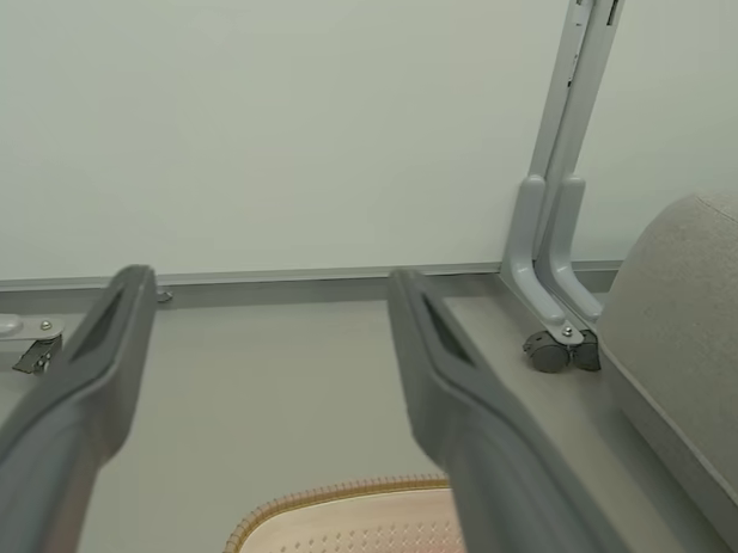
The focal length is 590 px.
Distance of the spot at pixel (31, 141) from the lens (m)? 0.722 m.
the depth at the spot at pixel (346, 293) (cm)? 104.0 cm.
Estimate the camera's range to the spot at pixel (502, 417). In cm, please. 8.2 cm.
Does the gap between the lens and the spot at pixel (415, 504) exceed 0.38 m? Yes.
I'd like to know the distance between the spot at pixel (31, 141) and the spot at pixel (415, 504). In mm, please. 651 mm.
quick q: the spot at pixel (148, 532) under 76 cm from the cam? Yes.
